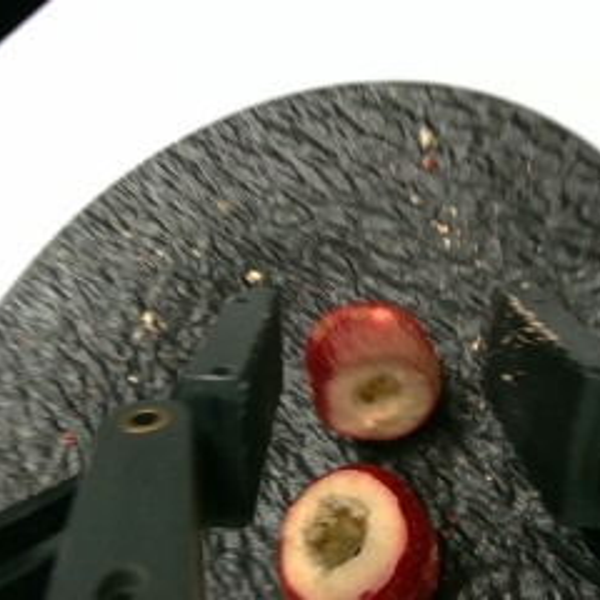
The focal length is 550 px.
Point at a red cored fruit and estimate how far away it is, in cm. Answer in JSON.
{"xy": [361, 548], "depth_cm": 9.5}
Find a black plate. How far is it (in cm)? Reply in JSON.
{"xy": [293, 193], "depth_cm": 18.0}
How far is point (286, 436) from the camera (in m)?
0.137
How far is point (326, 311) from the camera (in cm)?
15.3
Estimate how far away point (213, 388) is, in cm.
7.1
